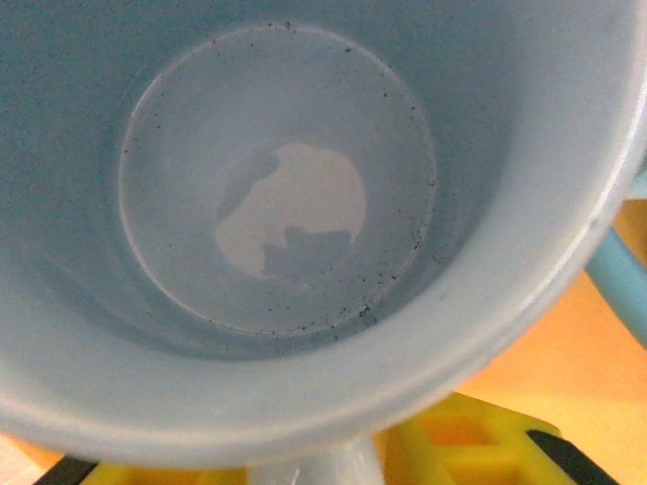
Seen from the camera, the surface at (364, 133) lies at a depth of 0.112 m.
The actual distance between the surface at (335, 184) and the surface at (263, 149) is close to 0.023 m.
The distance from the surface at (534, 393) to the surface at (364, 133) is 0.090 m.
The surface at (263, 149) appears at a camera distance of 0.113 m.
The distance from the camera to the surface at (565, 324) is 0.117 m.
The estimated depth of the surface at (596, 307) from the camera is 0.117 m.
